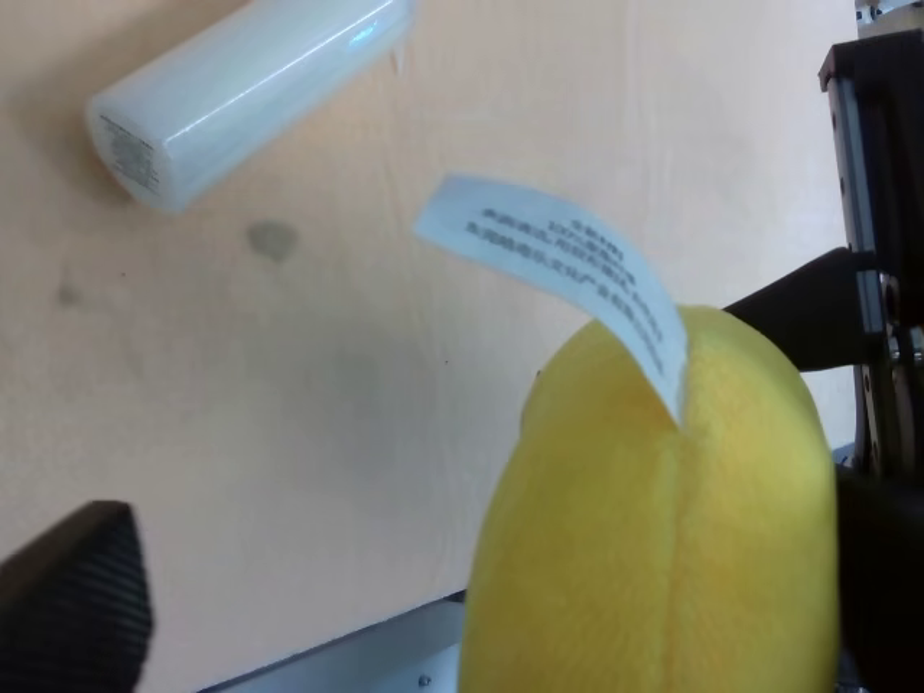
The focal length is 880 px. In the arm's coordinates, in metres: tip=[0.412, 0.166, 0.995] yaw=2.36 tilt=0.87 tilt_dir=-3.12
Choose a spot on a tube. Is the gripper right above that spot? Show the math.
Tube: at (238, 94)
Going straight down, the gripper lands at: (19, 535)
Offset right in the image ≈ 0.052 m
Offset up in the image ≈ 0.157 m
Image right, in the arm's axes = (cos(yaw), sin(yaw)) = (cos(2.36), sin(2.36)) = (-0.710, 0.704)
Image up, in the arm's axes = (-sin(yaw), cos(yaw)) = (-0.704, -0.710)
Move = offset right × image right + offset up × image up = 0.052 × (-0.710, 0.704) + 0.157 × (-0.704, -0.710) = (-0.147, -0.075) m
Goal = tip + move = (0.412, 0.166) + (-0.147, -0.075) = (0.265, 0.091) m
Distance to move = √((-0.147)² + (-0.075)²) = 0.165 m
Lined up (within 0.02 m)? 0.165 ≥ 0.02, so no
